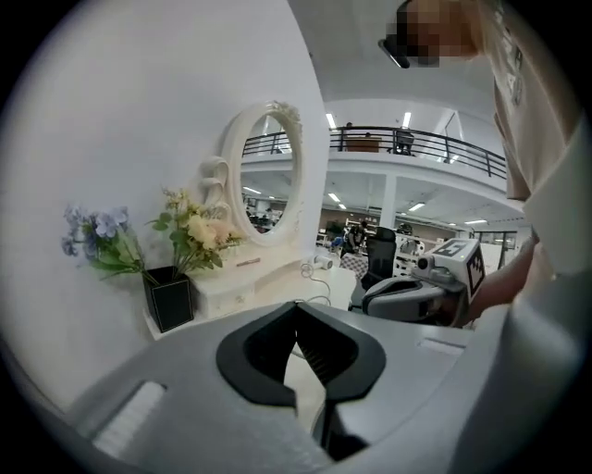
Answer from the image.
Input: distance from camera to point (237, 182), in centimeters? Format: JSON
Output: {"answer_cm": 41.8}
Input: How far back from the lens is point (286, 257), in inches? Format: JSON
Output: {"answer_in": 27.8}
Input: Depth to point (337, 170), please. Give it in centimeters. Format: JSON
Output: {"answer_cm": 308.2}
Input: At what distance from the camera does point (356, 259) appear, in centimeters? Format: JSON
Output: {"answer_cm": 333.7}
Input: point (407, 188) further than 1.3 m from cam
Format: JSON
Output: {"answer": true}
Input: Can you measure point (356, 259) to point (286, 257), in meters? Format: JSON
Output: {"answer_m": 3.108}
